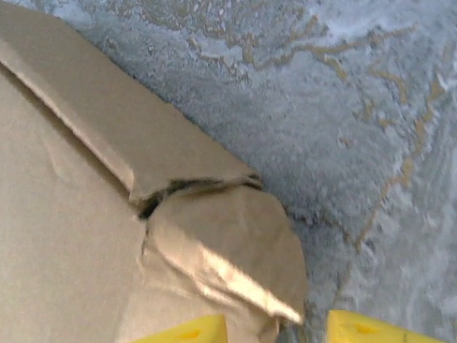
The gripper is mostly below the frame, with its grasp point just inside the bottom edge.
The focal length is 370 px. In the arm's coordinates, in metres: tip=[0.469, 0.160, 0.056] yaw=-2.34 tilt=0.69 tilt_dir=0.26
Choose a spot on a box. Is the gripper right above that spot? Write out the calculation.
Box: pixel (226, 257)
Spot straight below the gripper: (298, 315)
Offset right in the image ≈ -0.016 m
Offset up in the image ≈ 0.018 m
Image right, in the arm's axes = (cos(yaw), sin(yaw)) = (cos(-2.34), sin(-2.34)) = (-0.696, -0.718)
Image up, in the arm's axes = (-sin(yaw), cos(yaw)) = (0.718, -0.696)
Move = offset right × image right + offset up × image up = -0.016 × (-0.696, -0.718) + 0.018 × (0.718, -0.696) = (0.024, -0.001) m
Goal = tip + move = (0.469, 0.160) + (0.024, -0.001) = (0.493, 0.159) m
Length of the move = √(0.024² + (-0.001)²) = 0.024 m
Lined up (within 0.02 m)? 0.024 ≥ 0.02, so no
